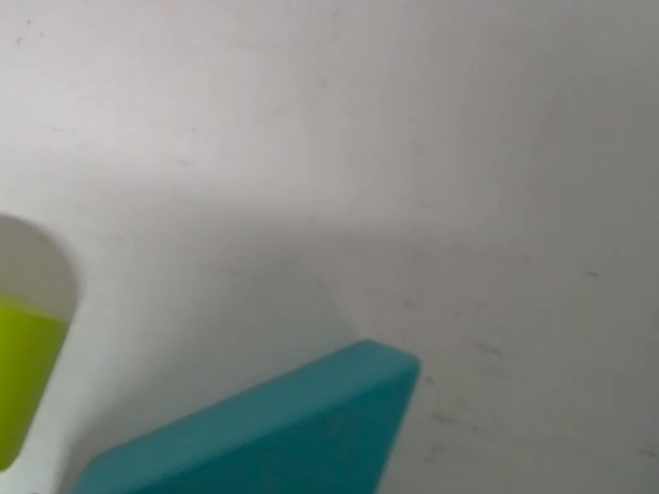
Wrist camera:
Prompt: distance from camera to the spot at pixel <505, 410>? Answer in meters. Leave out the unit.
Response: 0.113

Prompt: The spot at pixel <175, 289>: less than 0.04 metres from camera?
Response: No.

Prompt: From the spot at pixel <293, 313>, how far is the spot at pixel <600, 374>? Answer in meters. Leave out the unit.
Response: 0.060

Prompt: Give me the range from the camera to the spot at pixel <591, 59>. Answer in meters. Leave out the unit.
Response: 0.123

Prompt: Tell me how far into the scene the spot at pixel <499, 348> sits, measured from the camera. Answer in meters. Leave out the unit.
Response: 0.114

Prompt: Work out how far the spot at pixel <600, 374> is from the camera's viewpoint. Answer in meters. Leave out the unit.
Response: 0.118

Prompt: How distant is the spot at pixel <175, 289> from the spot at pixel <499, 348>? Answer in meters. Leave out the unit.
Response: 0.065

